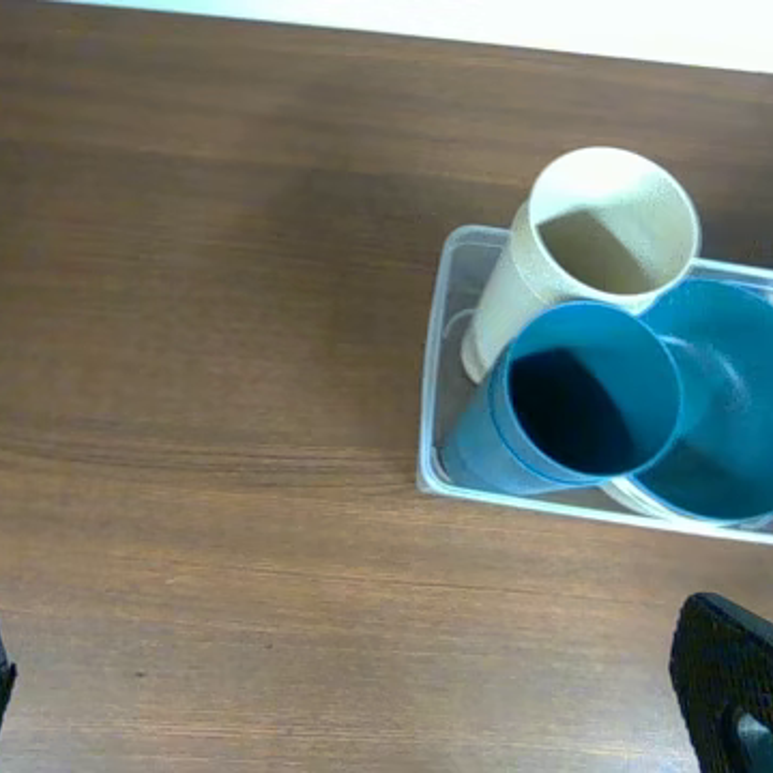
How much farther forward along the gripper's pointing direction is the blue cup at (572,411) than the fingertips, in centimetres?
32.1 centimetres forward.
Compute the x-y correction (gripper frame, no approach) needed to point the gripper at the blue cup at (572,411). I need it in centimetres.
The gripper should go 14.3 centimetres right and 13.6 centimetres down.
